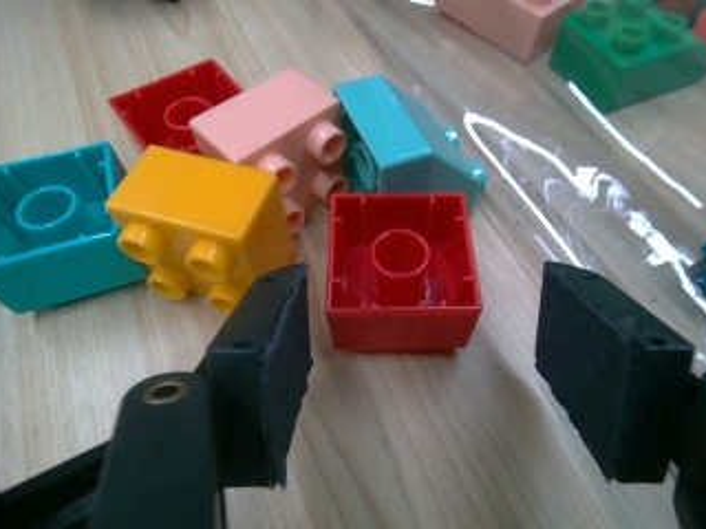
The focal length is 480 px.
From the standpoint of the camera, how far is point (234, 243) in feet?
0.32

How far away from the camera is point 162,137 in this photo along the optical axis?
0.14 meters

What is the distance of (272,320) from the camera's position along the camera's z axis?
0.07m

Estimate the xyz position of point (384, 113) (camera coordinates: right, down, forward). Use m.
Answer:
(0.008, -0.036, 0.114)

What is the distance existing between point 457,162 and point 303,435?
0.242 feet

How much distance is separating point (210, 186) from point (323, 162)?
0.03 m

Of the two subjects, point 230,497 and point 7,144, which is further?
point 7,144

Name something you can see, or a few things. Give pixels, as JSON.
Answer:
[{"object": "red block", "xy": [402, 270]}]

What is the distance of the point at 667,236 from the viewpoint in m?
0.13

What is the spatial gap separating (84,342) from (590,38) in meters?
0.17

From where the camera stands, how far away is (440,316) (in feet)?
0.32

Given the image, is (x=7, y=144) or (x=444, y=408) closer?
(x=444, y=408)

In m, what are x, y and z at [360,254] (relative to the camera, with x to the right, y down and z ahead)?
(0.002, -0.002, 0.118)

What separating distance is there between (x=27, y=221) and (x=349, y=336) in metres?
0.08

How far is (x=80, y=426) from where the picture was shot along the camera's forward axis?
0.11 metres

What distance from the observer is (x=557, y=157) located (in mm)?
148

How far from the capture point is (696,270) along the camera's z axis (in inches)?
4.86

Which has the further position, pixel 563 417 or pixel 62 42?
pixel 62 42
